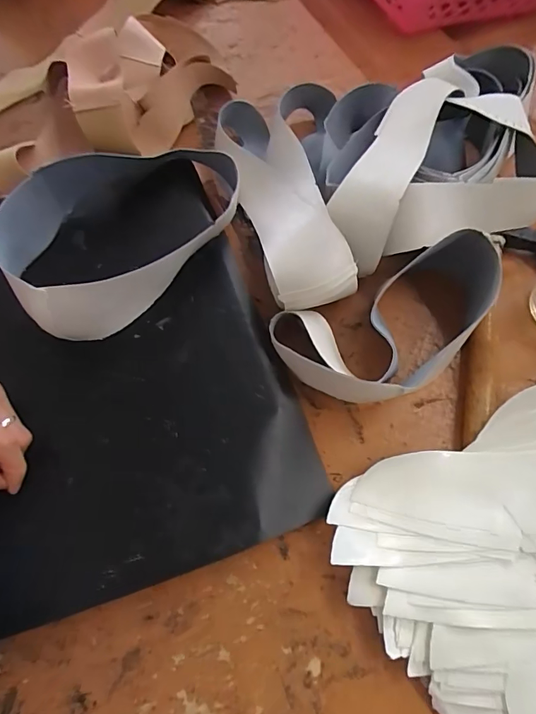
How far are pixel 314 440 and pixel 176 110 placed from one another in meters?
0.41

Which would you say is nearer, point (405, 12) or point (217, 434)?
point (217, 434)

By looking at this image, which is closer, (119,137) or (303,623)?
(303,623)

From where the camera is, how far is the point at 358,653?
12.16 inches

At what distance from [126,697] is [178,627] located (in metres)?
0.05

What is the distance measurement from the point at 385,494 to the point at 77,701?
10.42 inches

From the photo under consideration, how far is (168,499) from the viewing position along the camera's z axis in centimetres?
33.2

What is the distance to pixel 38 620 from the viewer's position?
296mm

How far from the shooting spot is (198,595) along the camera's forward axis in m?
0.32

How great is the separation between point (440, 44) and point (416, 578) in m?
0.68

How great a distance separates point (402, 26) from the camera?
59.2cm

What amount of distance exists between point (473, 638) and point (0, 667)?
0.33m

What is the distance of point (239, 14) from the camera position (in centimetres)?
61.3

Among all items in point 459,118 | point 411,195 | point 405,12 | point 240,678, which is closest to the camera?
point 240,678

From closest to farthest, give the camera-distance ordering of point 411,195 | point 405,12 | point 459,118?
1. point 411,195
2. point 459,118
3. point 405,12

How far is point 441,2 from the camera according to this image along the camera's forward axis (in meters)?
0.55

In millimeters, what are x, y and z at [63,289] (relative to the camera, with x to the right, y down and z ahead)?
(-161, -53, 334)

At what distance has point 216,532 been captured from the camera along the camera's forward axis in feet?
1.05

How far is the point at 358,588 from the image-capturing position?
30.8 centimetres

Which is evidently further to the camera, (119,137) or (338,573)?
(119,137)

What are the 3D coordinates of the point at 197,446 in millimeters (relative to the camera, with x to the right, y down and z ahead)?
(-57, 73, 348)

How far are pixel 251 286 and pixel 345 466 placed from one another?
0.645ft

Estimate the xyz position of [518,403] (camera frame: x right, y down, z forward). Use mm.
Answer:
(198, 37, 346)
